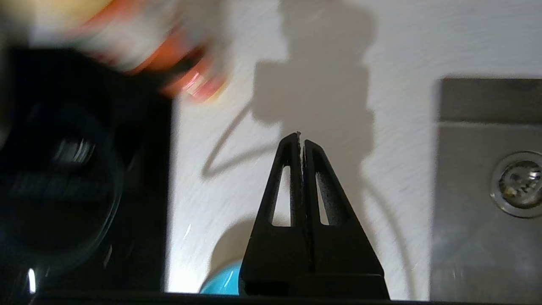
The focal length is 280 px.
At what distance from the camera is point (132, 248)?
0.323m

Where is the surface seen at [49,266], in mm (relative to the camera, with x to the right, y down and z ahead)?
(-264, 131, 323)

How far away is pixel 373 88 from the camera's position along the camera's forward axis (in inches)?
12.47

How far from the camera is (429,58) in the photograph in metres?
0.313

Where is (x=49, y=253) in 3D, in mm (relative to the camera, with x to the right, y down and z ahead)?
(-265, 116, 324)

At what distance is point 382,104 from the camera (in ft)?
1.033

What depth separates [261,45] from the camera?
0.330m

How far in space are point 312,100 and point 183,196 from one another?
19.0cm

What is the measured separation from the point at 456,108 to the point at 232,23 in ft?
0.914

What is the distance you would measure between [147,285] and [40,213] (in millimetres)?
158

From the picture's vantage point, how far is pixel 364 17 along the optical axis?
1.057 ft

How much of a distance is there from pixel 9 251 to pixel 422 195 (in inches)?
19.07

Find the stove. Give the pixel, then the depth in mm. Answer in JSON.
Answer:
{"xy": [84, 190], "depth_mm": 330}

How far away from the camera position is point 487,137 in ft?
1.009

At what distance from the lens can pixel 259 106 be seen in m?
0.327
